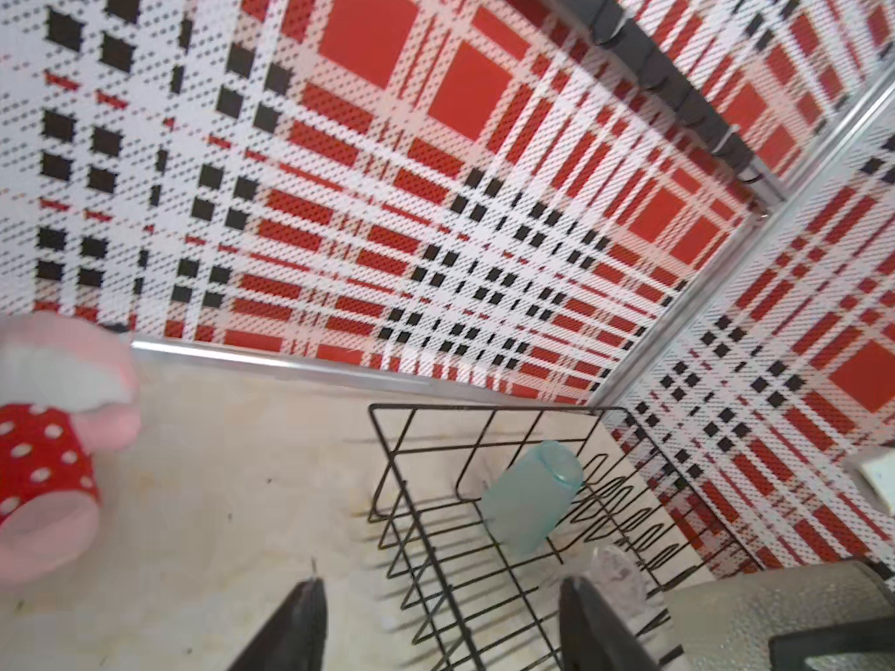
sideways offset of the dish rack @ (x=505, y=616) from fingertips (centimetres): right by 6
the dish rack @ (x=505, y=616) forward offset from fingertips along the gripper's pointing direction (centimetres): 22
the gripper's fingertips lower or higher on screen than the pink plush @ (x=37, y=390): lower
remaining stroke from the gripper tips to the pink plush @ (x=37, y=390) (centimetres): 19
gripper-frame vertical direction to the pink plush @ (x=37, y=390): down
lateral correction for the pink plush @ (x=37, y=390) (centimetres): left by 26
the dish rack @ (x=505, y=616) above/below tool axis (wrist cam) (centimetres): down by 32
